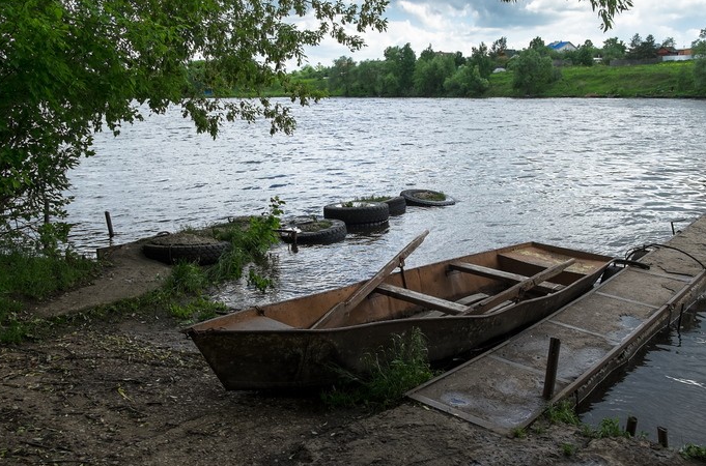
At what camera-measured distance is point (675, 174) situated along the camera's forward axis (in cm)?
2631

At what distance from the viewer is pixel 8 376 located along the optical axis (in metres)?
6.55

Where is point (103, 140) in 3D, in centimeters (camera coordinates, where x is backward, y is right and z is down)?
(-4757, -1883, -700)

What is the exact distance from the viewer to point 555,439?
5.66 m

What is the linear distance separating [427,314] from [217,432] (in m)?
4.12

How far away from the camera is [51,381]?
6550 millimetres

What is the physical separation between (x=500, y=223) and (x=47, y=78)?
544 inches

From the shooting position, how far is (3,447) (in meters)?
5.17

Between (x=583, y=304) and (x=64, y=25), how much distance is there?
308 inches

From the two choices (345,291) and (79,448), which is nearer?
(79,448)

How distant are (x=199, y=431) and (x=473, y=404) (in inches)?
104

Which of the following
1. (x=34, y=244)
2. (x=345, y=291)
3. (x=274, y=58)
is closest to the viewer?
(x=345, y=291)

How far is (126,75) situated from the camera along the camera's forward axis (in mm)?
7738

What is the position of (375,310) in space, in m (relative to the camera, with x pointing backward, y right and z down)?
(-8.59, 0.32, 1.06)

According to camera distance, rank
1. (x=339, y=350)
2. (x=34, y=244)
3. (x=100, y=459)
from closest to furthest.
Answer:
(x=100, y=459) < (x=339, y=350) < (x=34, y=244)

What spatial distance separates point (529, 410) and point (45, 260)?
760 cm

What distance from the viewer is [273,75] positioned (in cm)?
1271

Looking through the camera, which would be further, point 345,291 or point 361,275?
point 361,275

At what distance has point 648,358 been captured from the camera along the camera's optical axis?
875 centimetres

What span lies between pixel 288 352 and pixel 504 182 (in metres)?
20.6

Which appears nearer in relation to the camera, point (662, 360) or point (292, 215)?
point (662, 360)

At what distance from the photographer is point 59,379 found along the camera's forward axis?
6.64 m

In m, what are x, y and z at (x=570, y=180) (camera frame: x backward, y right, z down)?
(-25.59, 9.01, -2.17)
